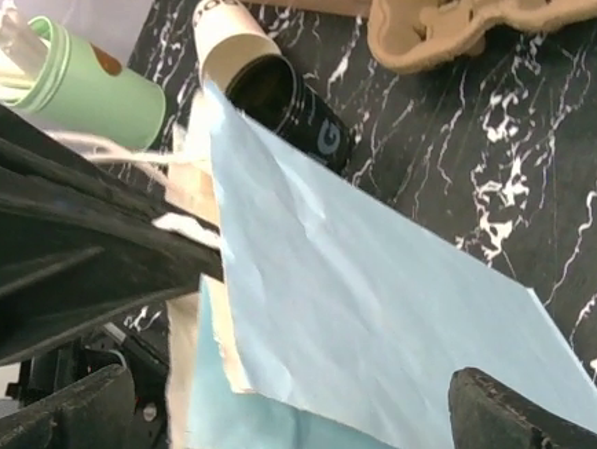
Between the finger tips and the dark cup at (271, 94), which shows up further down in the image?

The finger tips

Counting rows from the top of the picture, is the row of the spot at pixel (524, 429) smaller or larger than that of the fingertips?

Larger

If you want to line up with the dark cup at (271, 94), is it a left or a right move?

Left

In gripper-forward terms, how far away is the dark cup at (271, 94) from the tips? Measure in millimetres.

390mm

